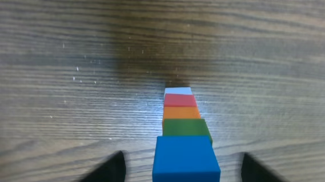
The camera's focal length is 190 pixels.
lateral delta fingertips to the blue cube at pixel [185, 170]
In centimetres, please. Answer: right 0.2
